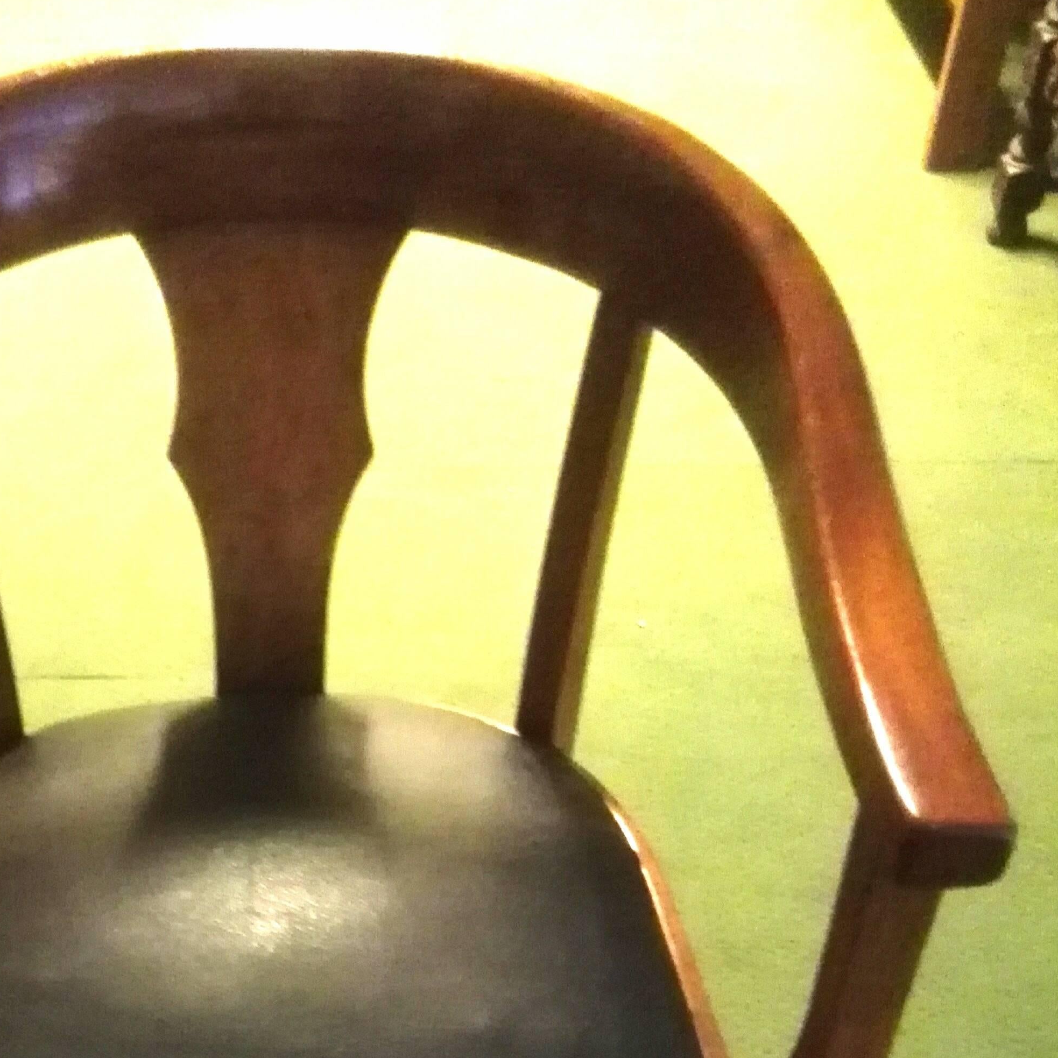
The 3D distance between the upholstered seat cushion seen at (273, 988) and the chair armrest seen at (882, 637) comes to 37 centimeters.
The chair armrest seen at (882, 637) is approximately 5 centimeters in width.
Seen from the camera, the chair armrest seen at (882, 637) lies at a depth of 130 centimeters.
